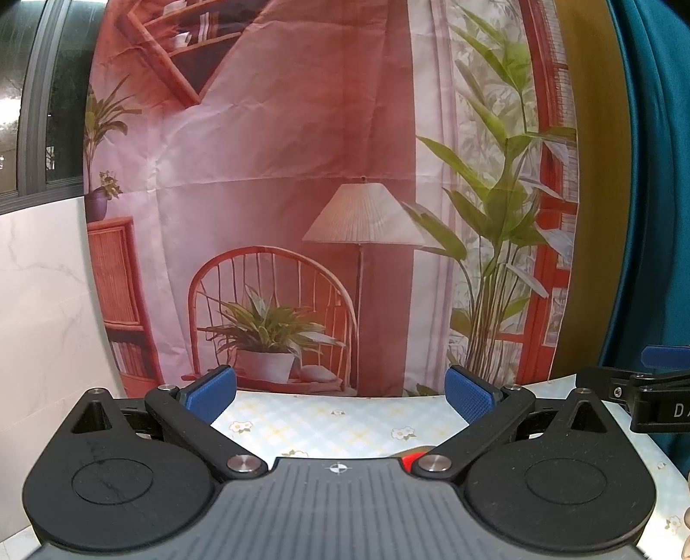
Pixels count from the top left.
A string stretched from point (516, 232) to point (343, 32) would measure fifty-three centimetres.
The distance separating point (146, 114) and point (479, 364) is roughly ninety-three centimetres.
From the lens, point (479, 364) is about sixty-eight centimetres away.
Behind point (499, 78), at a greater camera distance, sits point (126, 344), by twenty-two centimetres.
